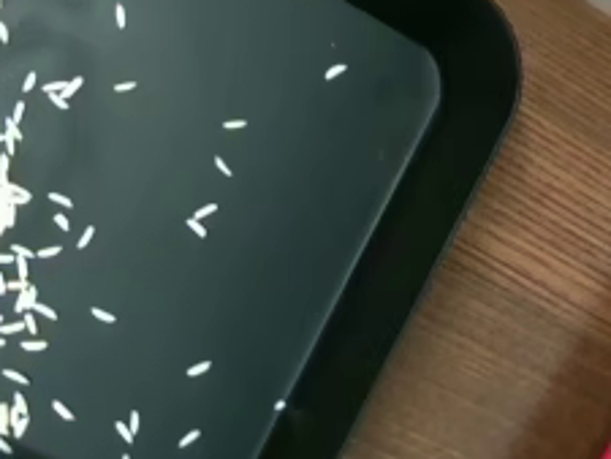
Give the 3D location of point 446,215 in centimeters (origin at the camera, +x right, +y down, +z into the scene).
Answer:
(3.6, -0.4, 21.9)

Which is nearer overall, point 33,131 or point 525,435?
point 33,131

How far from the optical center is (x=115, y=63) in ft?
0.782

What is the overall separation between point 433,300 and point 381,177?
0.039 meters

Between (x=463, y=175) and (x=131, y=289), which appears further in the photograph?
(x=131, y=289)

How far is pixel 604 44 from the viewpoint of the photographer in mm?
252

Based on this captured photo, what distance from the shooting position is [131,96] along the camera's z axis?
0.785ft

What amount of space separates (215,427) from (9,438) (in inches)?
2.14

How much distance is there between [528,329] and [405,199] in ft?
0.179

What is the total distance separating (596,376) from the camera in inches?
10.26

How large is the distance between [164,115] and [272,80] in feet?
0.101

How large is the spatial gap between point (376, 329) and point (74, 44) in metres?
0.110

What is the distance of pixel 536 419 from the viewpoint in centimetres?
26.0

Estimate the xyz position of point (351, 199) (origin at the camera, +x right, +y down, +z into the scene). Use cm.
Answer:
(1.3, -0.9, 24.7)

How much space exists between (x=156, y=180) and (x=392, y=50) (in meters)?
0.074

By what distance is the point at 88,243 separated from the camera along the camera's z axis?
0.242 metres

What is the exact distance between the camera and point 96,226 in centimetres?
24.2

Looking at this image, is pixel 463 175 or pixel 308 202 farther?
pixel 308 202

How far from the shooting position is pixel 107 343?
24.5 cm

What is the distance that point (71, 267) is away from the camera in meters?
0.242

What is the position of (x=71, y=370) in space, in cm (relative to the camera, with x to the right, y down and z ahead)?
(-6.2, 3.8, 24.5)
